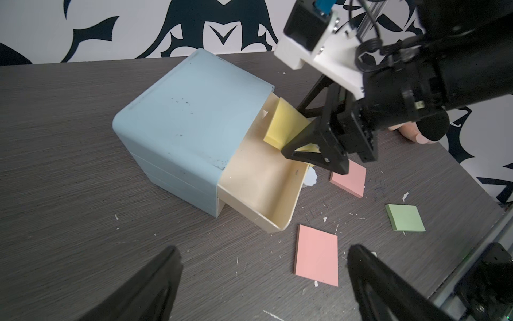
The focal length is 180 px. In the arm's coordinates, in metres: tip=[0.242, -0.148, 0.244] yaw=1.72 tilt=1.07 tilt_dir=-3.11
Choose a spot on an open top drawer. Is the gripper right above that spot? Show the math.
Open top drawer: at (263, 189)
Going straight down, the gripper lands at: (231, 273)
Offset right in the image ≈ 0.032 m
Offset up in the image ≈ 0.093 m
Image right, in the arm's axes = (cos(yaw), sin(yaw)) = (cos(1.72), sin(1.72)) = (-0.149, 0.989)
Image up, in the arm's axes = (-sin(yaw), cos(yaw)) = (-0.989, -0.149)
Move = offset right × image right + offset up × image up = 0.032 × (-0.149, 0.989) + 0.093 × (-0.989, -0.149) = (-0.097, 0.018) m
Goal = tip + move = (0.242, -0.148) + (-0.097, 0.018) = (0.145, -0.130) m
Distance to move = √((-0.097)² + 0.018²) = 0.099 m
Lined up (within 0.02 m)? 0.099 ≥ 0.02, so no
